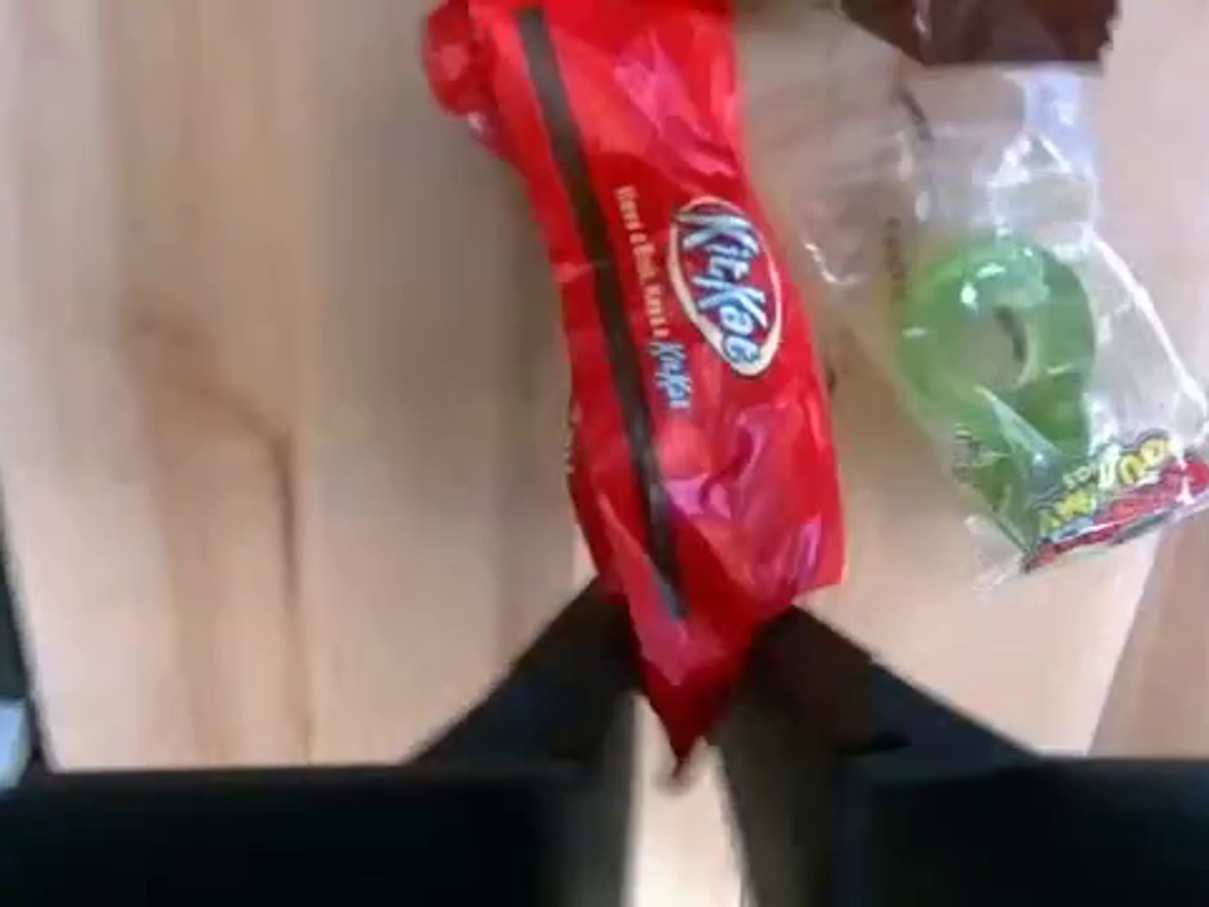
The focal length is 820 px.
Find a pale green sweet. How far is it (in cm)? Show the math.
Position in the image: (996, 313)
Edges: (944, 254), (1074, 464)
Apparent size = sqrt((1074 - 944)**2 + (464 - 254)**2) = 247 px
Physical size ~ 3.5 cm
Depth = focal length * physical size / apparent size = 820 * 3.5 / 247 = 11.6 cm
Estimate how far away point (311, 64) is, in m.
0.11
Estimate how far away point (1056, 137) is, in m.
0.11
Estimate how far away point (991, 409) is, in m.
0.11
